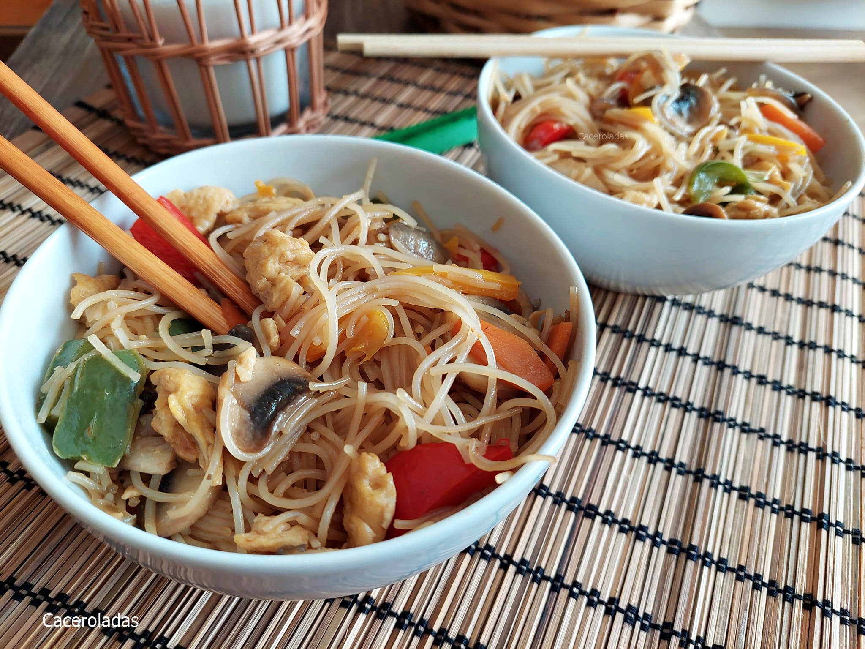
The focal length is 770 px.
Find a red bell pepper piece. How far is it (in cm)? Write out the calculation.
Pixel: (438, 478)
Opposite edges: (396, 493), (512, 452)
Span in the image = √((512 - 396)² + (493 - 452)²) = 123 px
Real span ≈ 2.9 cm
Depth = focal length · real span / span in the image = 770 · 2.9 / 123 = 18.2 cm
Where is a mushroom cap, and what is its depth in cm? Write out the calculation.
Pixel: (261, 406)
Opposite edges: (225, 445), (297, 365)
Span in the image = √((297 - 225)² + (445 - 365)²) = 108 px
Real span ≈ 2.6 cm
Depth = focal length · real span / span in the image = 770 · 2.6 / 108 = 18.5 cm
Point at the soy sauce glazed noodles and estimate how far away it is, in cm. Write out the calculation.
Pixel: (306, 376)
Opposite edges: (38, 415), (570, 342)
Span in the image = √((570 - 38)² + (415 - 342)²) = 537 px
Real span ≈ 13.8 cm
Depth = focal length · real span / span in the image = 770 · 13.8 / 537 = 19.8 cm
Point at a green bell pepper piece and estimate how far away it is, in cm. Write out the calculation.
Pixel: (99, 410)
Opposite edges: (80, 459), (124, 350)
Span in the image = √((124 - 80)² + (459 - 350)²) = 118 px
Real span ≈ 2.8 cm
Depth = focal length · real span / span in the image = 770 · 2.8 / 118 = 18.3 cm
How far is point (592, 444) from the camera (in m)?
0.237
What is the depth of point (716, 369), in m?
0.262
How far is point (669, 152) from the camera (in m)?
0.269
